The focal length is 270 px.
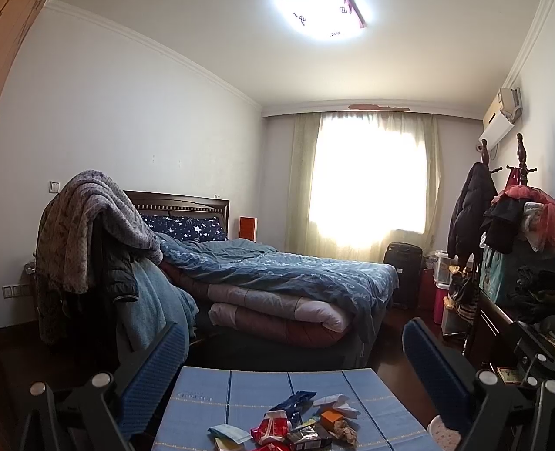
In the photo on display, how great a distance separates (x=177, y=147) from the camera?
2.69 meters

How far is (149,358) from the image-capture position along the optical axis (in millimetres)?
83

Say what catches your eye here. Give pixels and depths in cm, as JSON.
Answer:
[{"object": "bed", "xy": [295, 278], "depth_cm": 96.8}]

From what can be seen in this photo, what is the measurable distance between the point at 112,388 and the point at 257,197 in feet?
13.68

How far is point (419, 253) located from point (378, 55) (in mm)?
2266

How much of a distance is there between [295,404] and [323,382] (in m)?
0.17

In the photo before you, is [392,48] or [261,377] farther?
[392,48]

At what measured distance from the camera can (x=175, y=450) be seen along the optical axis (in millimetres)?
347

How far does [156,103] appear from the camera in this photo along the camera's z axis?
231.3 centimetres

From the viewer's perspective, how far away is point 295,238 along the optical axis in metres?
3.80

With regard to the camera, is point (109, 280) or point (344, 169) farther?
point (344, 169)

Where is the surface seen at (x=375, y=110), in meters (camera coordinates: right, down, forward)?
(1.313, -1.605, 3.249)

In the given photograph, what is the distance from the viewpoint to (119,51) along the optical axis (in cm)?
174.9

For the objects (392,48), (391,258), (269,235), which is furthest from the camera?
(269,235)

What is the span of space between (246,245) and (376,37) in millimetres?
2436

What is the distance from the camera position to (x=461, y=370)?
67 mm

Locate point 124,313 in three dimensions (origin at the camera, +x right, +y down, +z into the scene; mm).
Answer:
(-473, 257, 686)

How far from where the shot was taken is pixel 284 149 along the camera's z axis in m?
4.03
